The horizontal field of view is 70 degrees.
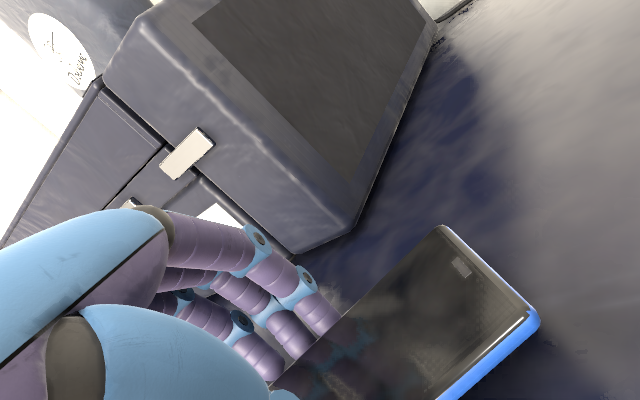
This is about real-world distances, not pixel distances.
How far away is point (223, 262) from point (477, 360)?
0.088 meters

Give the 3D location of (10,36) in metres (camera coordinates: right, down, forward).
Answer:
(-0.608, -0.321, 0.901)

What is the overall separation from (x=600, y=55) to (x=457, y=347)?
0.197 meters

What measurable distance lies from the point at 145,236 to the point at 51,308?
1.41 inches

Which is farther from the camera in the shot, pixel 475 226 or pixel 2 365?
pixel 475 226

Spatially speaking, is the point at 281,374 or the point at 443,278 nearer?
the point at 443,278

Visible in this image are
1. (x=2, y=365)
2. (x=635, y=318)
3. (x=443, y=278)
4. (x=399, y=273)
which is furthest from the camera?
(x=399, y=273)

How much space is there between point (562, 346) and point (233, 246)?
112 millimetres

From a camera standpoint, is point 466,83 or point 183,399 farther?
point 466,83

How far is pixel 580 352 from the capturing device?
0.137m

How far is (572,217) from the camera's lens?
0.178 metres

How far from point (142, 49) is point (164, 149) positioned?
0.073 meters

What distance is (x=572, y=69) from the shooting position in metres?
0.257

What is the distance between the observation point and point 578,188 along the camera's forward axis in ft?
0.613

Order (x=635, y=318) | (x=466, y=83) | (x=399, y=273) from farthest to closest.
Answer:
(x=466, y=83) > (x=399, y=273) > (x=635, y=318)

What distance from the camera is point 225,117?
0.272 metres

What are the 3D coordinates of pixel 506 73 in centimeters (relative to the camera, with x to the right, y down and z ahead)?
(12.9, -8.8, 31.7)

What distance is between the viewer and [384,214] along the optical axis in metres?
0.300

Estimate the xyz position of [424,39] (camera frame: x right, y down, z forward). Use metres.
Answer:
(0.110, -0.168, 0.481)

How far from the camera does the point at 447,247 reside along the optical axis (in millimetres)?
174

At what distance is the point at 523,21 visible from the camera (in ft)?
1.195

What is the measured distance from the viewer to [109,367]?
77mm

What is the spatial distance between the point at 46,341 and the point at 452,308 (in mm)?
116
